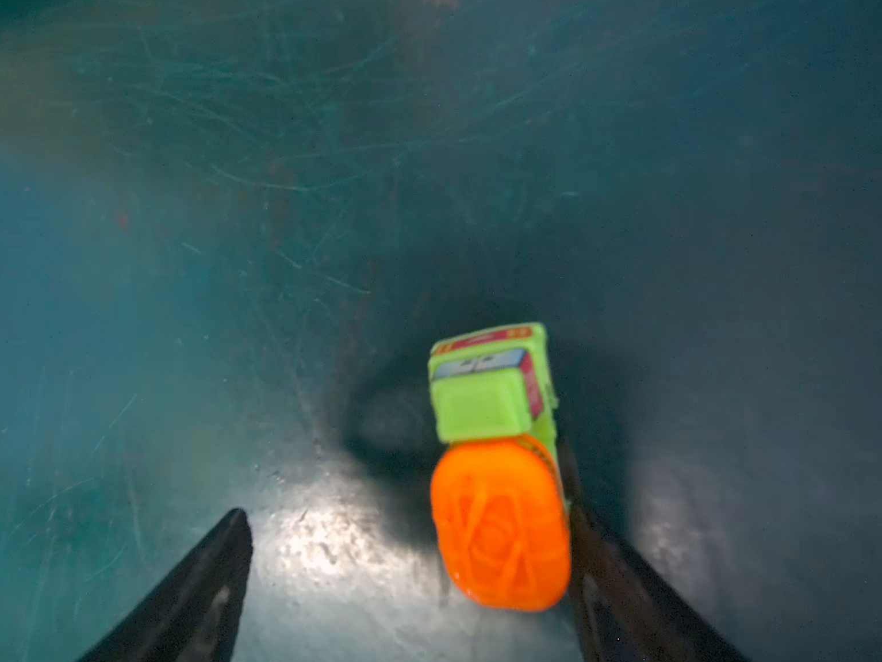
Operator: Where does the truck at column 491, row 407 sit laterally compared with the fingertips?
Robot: Right by 20 millimeters
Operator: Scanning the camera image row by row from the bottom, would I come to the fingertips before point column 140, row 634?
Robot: No
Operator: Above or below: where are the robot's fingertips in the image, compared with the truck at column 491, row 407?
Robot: Below
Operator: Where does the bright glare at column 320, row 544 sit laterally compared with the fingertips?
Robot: Left by 23 millimeters
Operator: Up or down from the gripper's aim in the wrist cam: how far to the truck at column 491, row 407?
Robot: Up by 36 millimeters
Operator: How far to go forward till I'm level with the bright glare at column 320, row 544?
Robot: 16 millimeters
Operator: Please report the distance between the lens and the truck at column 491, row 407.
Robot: 77 millimeters
